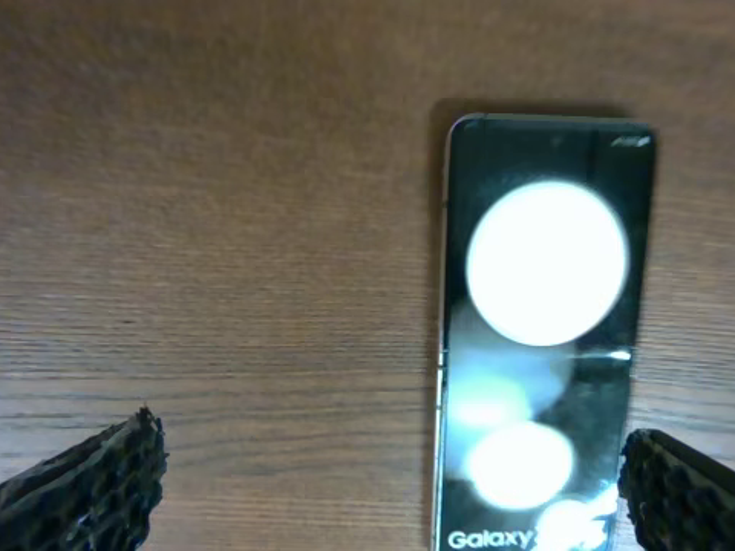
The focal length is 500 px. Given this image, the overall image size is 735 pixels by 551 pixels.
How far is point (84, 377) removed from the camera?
0.566ft

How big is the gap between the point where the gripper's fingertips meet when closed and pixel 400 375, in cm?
8.2

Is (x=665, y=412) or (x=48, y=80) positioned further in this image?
(x=665, y=412)

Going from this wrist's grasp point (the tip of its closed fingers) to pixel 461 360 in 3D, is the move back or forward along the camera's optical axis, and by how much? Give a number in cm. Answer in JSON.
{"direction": "forward", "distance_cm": 7.4}

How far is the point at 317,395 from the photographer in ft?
0.579

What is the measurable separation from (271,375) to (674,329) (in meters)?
0.149

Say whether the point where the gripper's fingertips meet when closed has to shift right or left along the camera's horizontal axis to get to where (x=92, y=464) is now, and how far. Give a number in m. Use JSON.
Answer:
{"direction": "left", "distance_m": 0.048}

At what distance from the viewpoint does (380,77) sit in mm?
160

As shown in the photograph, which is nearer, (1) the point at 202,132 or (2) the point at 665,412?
(1) the point at 202,132

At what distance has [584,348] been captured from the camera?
0.557ft

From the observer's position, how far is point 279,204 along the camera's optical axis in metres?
0.166

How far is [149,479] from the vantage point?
9.4 cm

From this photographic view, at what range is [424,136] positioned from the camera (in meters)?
0.163

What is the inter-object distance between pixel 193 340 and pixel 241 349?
16mm

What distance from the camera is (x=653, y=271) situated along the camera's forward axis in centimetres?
17.4

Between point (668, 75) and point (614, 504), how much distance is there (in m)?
0.158

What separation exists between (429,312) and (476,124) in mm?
65

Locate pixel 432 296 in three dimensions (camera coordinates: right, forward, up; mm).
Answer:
(23, 172, -7)

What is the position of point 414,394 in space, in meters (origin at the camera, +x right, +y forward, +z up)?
(0.017, 0.178, -0.043)

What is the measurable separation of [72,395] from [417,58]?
0.160m

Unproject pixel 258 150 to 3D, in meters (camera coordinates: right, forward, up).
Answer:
(-0.035, 0.162, 0.040)

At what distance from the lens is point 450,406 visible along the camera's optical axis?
17.2 centimetres

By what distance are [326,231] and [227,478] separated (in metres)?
0.095

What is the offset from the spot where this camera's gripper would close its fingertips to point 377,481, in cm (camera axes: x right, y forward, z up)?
(-0.2, 8.8, -4.2)

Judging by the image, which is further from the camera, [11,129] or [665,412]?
[665,412]
